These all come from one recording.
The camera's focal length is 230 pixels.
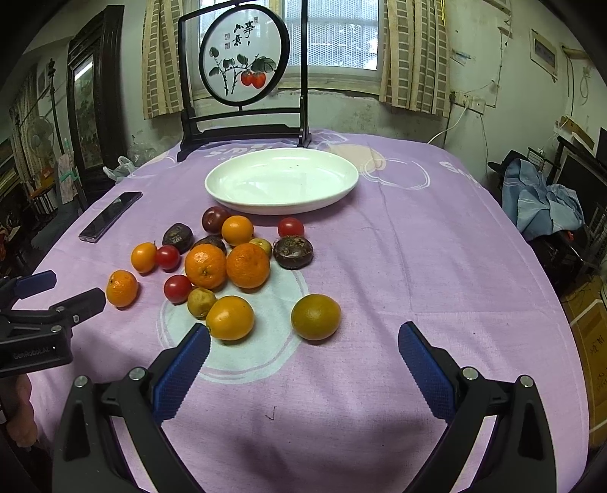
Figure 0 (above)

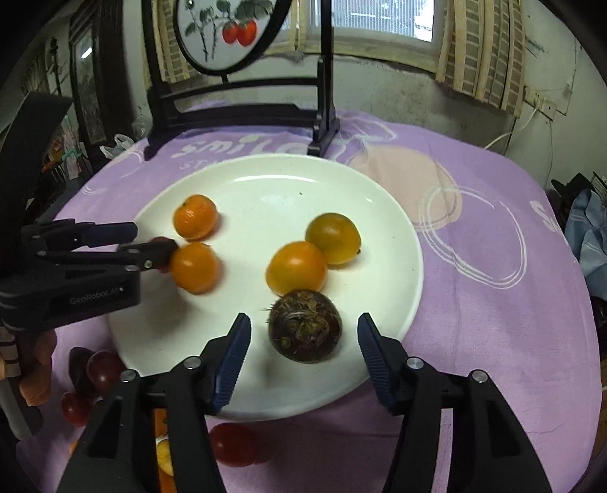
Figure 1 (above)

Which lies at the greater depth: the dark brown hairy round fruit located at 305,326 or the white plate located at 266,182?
the white plate
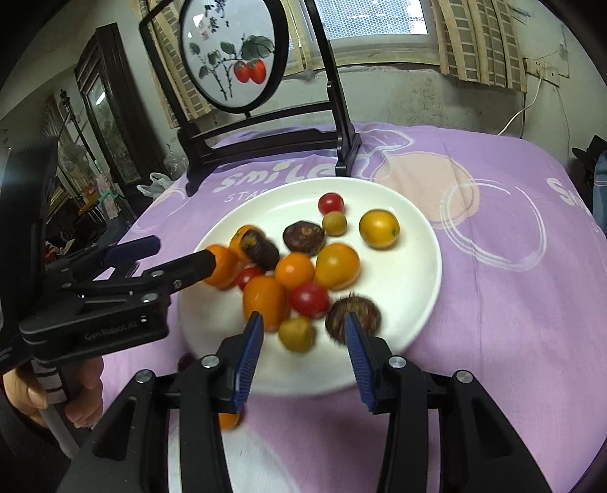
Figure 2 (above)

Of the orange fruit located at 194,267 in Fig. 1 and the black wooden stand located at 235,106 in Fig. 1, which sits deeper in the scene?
the black wooden stand
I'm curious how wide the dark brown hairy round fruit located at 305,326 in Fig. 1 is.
roughly 4.2 cm
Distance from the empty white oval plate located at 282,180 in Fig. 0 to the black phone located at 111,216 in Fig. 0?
roughly 35.2 cm
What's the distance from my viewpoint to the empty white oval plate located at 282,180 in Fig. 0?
roughly 40.5 cm
